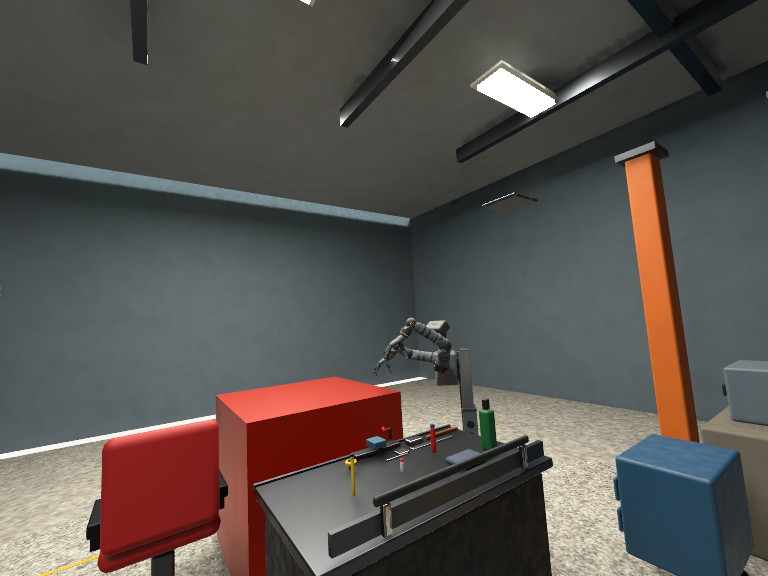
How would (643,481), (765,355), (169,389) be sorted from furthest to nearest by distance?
1. (169,389)
2. (765,355)
3. (643,481)

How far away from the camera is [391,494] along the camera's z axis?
100.2 centimetres

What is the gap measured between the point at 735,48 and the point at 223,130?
6.05 meters

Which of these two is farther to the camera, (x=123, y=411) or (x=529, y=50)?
(x=123, y=411)

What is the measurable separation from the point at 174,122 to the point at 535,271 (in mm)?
6024

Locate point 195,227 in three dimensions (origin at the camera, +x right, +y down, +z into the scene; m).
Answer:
(-3.455, -1.109, 6.220)

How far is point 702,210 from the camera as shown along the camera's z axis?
430.7 centimetres

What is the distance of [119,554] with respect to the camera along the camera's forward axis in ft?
4.77

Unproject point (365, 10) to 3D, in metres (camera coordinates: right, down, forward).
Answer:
(-0.161, -2.416, 2.954)

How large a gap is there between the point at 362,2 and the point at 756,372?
3.95 metres

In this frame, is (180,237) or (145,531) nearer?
(145,531)

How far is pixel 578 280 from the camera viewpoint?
18.198 ft

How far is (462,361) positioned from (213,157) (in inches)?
198.98

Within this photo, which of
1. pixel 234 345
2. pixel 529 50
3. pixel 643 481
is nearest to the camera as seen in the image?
pixel 643 481

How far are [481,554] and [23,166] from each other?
7.37m

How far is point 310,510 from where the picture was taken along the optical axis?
118.6 centimetres

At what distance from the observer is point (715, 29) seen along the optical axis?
3.38 metres

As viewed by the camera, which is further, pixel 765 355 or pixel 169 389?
pixel 169 389

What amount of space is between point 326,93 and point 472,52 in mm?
1667

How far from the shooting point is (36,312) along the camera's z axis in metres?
4.92

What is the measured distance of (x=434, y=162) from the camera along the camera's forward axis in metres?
5.91

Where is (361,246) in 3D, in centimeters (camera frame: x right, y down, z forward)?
(-54.5, -100.5, 821.6)

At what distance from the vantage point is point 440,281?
818.2cm
